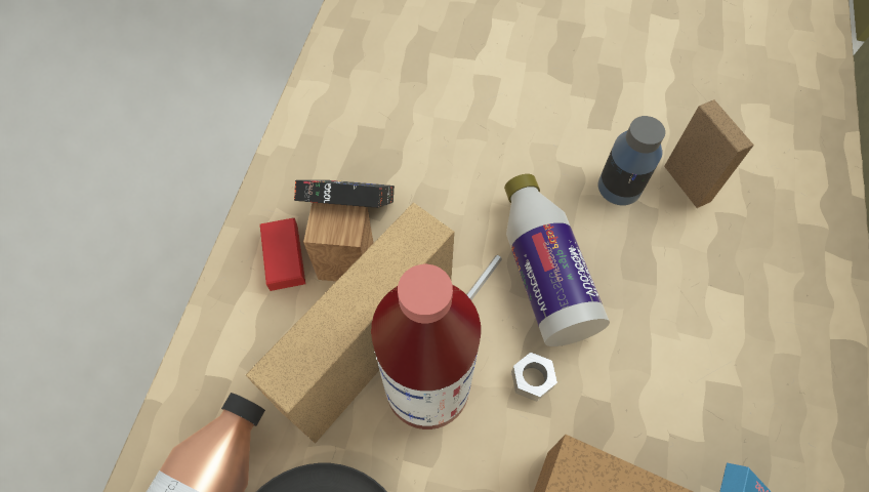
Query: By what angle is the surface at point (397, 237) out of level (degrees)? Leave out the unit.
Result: 0
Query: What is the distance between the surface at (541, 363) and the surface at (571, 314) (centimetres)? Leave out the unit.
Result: 5.1
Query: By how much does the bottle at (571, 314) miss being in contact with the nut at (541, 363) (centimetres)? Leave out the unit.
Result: 1.1
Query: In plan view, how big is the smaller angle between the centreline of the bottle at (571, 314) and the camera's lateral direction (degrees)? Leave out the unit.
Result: 75
